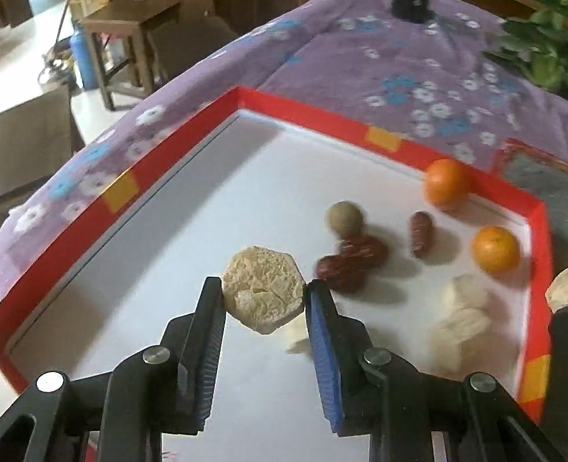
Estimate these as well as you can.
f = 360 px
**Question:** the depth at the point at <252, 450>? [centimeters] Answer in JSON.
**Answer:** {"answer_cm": 13.7}

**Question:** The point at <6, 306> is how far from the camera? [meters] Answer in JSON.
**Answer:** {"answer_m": 0.141}

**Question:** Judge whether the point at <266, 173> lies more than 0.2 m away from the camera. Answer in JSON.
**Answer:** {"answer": true}

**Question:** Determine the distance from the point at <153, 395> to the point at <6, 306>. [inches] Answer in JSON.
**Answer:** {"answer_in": 5.4}

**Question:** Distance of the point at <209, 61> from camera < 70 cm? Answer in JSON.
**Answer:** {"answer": true}

